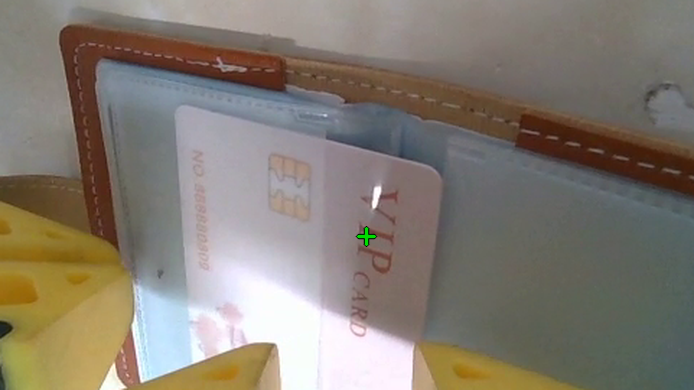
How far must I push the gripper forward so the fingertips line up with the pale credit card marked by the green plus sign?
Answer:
about 0.016 metres
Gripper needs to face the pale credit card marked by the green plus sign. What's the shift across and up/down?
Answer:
0.003 metres to the right and 0.016 metres up
